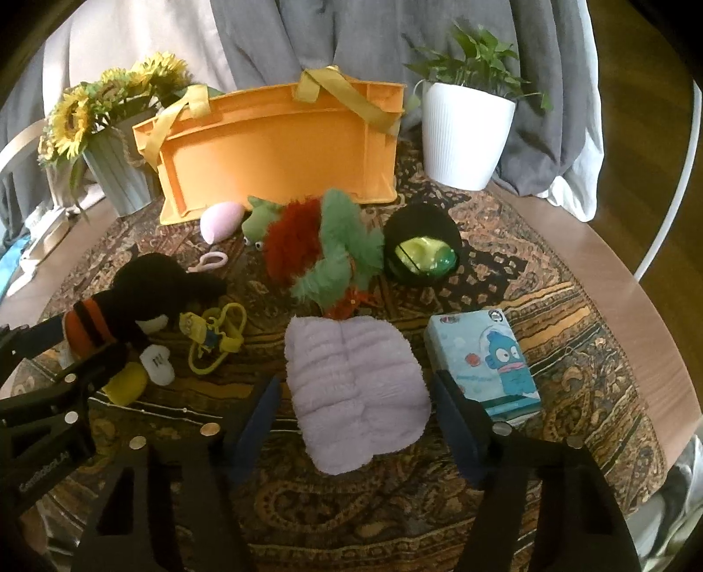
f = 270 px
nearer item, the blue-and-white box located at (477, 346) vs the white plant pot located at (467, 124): The blue-and-white box
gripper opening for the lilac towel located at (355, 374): 5.4 centimeters
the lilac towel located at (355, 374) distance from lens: 10.6 centimeters
